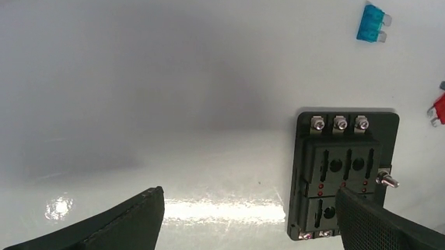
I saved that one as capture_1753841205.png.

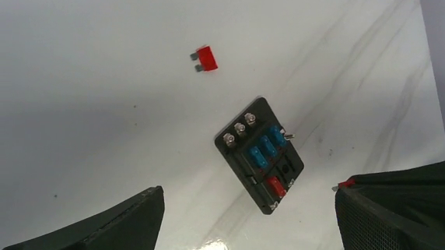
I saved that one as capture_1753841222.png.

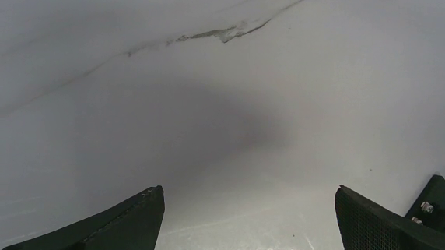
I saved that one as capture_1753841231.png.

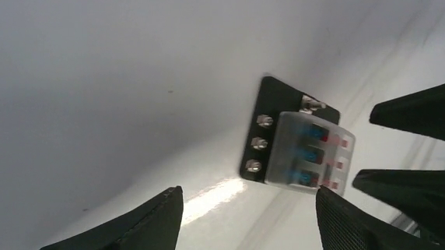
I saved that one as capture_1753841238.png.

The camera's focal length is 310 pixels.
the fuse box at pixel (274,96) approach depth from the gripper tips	8.1 cm
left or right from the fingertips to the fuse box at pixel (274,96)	right
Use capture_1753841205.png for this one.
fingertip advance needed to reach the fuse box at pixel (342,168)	2.5 cm
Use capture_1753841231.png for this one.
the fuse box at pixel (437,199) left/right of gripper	right
